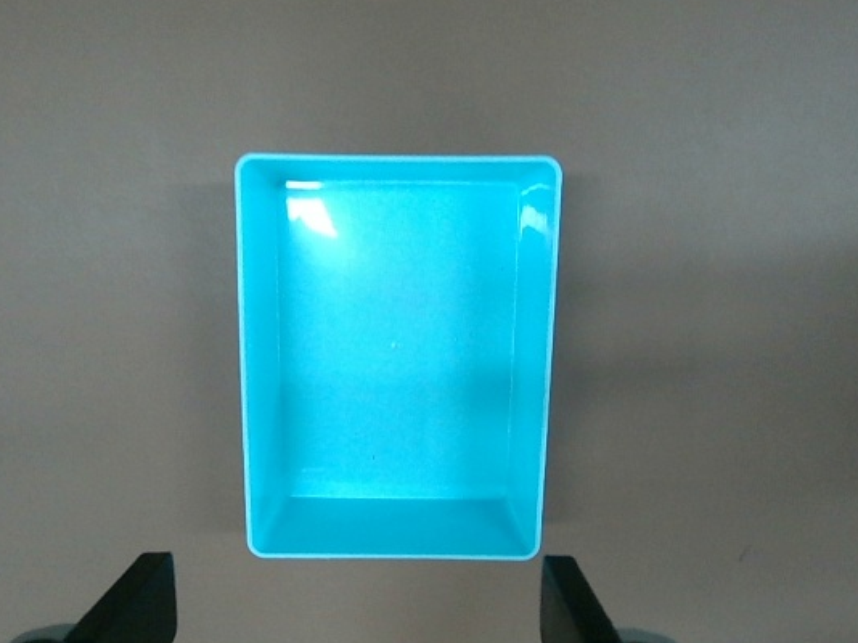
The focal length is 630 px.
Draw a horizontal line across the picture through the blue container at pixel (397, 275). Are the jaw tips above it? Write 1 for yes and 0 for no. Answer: 0
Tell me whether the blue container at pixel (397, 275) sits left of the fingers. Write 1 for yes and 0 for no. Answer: 0
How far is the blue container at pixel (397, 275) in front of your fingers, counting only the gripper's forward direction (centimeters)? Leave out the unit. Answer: 41.9
